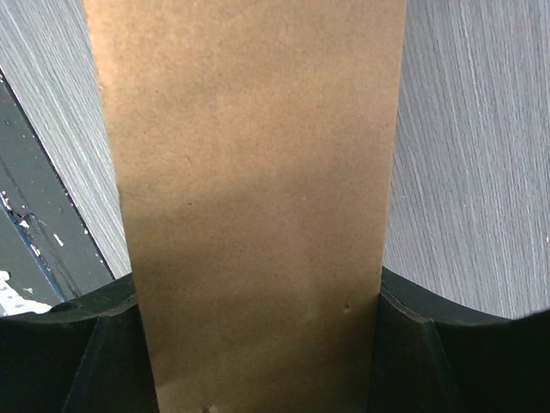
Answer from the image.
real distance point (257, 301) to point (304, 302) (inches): 0.5
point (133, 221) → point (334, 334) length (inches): 2.3
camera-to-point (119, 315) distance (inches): 2.5
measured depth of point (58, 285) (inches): 12.7
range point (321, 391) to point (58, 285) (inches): 12.6
